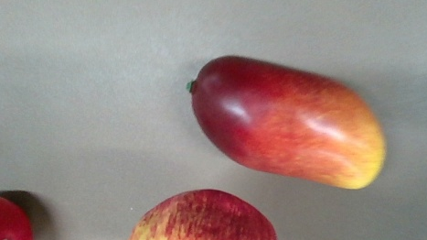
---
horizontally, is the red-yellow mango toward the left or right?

Right

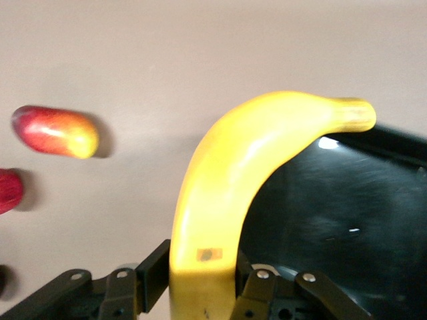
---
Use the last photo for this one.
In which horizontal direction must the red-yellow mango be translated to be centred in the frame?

Right

